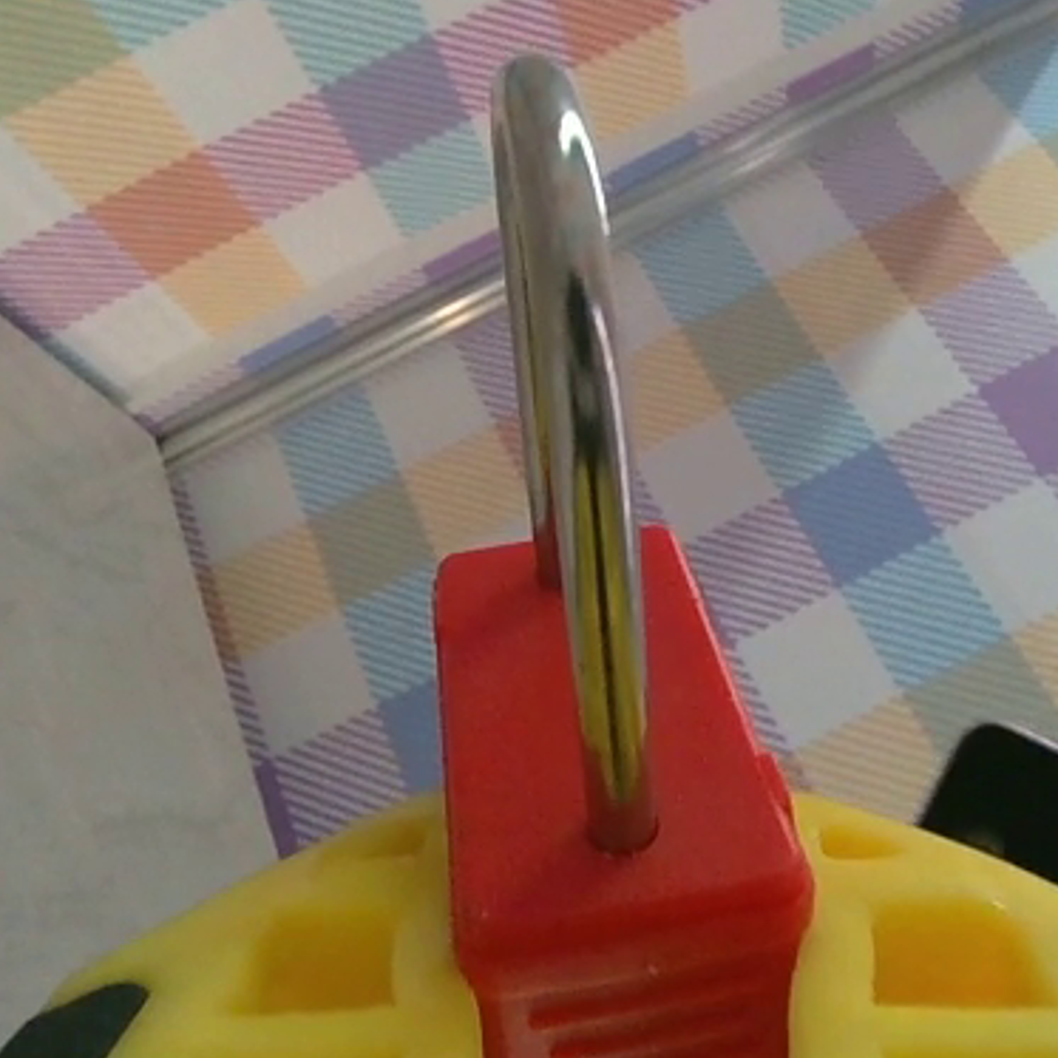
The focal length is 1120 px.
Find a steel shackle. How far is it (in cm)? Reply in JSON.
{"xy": [548, 185], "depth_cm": 6.3}
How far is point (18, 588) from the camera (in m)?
0.587
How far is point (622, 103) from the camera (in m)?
0.895
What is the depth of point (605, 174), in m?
0.957
